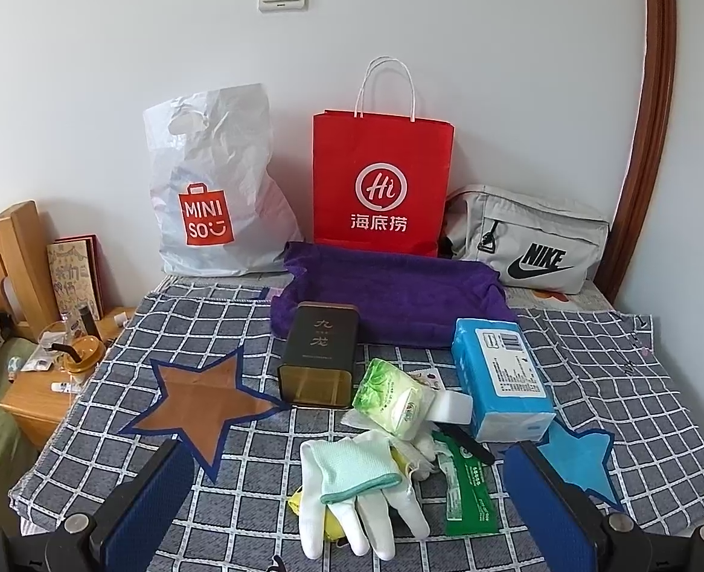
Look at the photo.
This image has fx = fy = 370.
**Question:** need distance the mint cuff @ column 356, row 483 to the flat green packet @ column 468, row 492
A rough figure will do.
**Answer:** around 11 centimeters

**Question:** In this picture, how far from the camera is the point at column 78, row 369? A rough figure will do.
**Answer:** around 47 centimeters

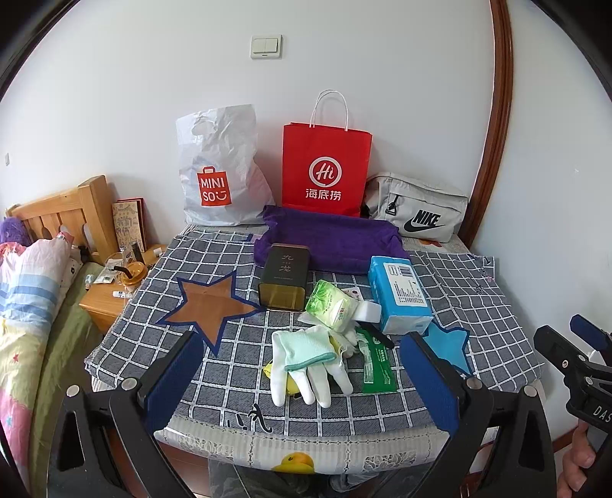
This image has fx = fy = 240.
**Question:** need distance the blue tissue box @ column 400, row 293 to the green-white tissue pack @ column 331, row 305
A rough figure will do.
**Answer:** around 14 centimeters

**Question:** In this picture, how far from the camera is the flat green wipes pack @ column 377, row 364? A rough figure will do.
**Answer:** around 32 centimeters

